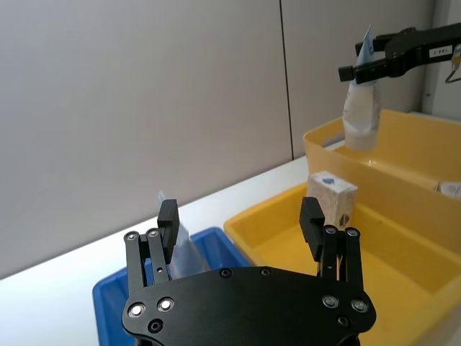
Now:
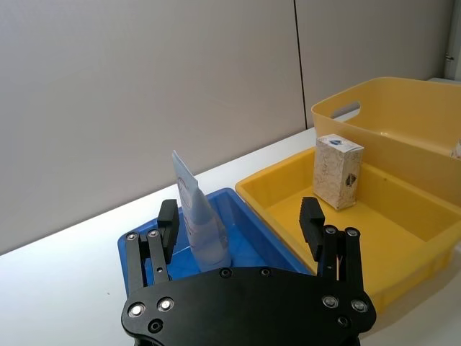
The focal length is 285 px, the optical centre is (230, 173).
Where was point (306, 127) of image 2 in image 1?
[293, 158]
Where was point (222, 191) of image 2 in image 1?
[209, 231]
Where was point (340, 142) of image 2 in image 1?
[333, 181]
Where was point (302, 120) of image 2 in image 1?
[289, 150]
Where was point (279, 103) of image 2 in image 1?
[267, 134]
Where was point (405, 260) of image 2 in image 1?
[412, 321]
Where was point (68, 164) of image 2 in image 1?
[38, 196]
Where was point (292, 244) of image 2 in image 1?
hidden
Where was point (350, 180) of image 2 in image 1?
[343, 220]
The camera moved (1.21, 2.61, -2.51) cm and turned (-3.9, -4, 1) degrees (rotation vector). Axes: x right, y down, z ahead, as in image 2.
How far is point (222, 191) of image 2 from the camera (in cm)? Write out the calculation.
In image 1: (209, 231)
Lens distortion: small
Without the rotation = (209, 231) rotated by (3.9, 4, -1) degrees = (230, 211)
Disparity in y = 211 - 191 = 20 px
Pixels from centre = 211 - 173 = 38 px
Depth = (focal length · move down - pixels from centre · move ahead) / disparity = (285 · 2.61 - 38 · (-2.51)) / 20 = (743.85 - (-95.38)) / 20 = 839.23 / 20 = 42.0 cm
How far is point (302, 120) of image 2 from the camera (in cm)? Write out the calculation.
In image 1: (289, 150)
Lens distortion: small
Without the rotation = (289, 150) rotated by (3.9, 4, -1) degrees = (310, 129)
Disparity in y = 129 - 120 = 9 px, too small to triangulate
Estimated depth ≈ 69.2 cm
